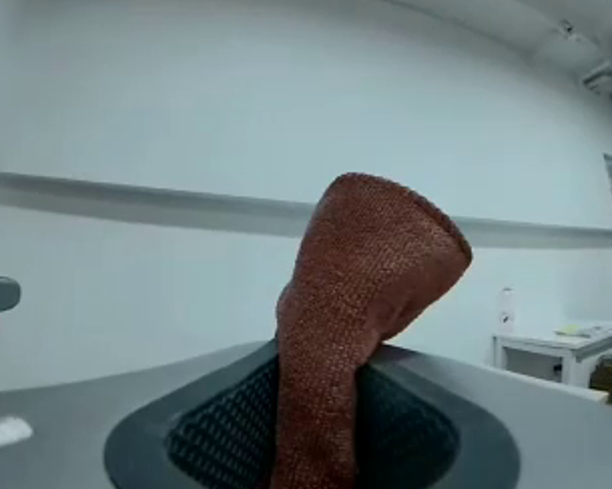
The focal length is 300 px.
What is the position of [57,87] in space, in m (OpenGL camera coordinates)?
(-1.350, 0.781, -1.236)

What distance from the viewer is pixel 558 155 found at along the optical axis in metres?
1.813

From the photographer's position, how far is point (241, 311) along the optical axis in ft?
4.736

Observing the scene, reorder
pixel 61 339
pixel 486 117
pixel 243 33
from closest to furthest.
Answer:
pixel 61 339
pixel 243 33
pixel 486 117

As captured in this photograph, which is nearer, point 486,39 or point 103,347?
point 103,347

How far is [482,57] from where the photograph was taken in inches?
70.41

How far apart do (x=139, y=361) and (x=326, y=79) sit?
1.728 meters

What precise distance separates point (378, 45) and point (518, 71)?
4.276ft

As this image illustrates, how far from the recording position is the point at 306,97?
1.478 meters

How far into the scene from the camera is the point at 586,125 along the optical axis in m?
1.966

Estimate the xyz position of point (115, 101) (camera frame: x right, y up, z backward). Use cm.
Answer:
(-97.8, 68.9, -129.2)

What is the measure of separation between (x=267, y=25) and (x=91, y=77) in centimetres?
103.6

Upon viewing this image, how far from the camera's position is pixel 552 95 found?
1911 millimetres

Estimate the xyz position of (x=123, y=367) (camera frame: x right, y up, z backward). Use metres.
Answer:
(-0.853, -0.597, -1.304)

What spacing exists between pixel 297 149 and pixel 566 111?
2.438m

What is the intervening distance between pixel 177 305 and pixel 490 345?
1.782 m

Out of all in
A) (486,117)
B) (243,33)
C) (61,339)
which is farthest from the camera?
(486,117)

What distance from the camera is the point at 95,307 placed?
4.300 feet

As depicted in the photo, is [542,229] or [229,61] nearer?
[229,61]

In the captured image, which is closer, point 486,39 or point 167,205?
point 167,205

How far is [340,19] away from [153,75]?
1.186m

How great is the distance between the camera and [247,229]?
4.896 ft

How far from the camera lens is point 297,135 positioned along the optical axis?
1445 millimetres
